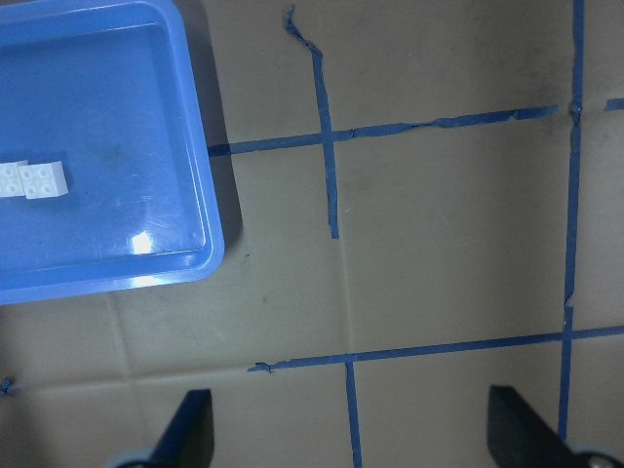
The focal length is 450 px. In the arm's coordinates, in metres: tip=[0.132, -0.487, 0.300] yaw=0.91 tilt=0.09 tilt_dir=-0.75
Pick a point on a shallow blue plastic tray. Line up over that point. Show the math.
Shallow blue plastic tray: pixel (98, 97)
Where the gripper would land: (328, 230)
Offset right in the picture ~ -0.216 m
Offset up in the picture ~ 0.134 m
Picture right, in the arm's axes = (cos(yaw), sin(yaw)) = (cos(0.91), sin(0.91)) = (0.614, 0.790)
Picture up, in the arm's axes = (-sin(yaw), cos(yaw)) = (-0.790, 0.614)
Move = offset right * picture right + offset up * picture up = -0.216 * (0.614, 0.790) + 0.134 * (-0.790, 0.614) = (-0.238, -0.088) m
Target = tip + move = (0.132, -0.487) + (-0.238, -0.088) = (-0.106, -0.575) m
Distance to move = sqrt((-0.238)**2 + (-0.088)**2) = 0.254 m
Lined up before the move (within 0.02 m)? 0.254 >= 0.02, so no
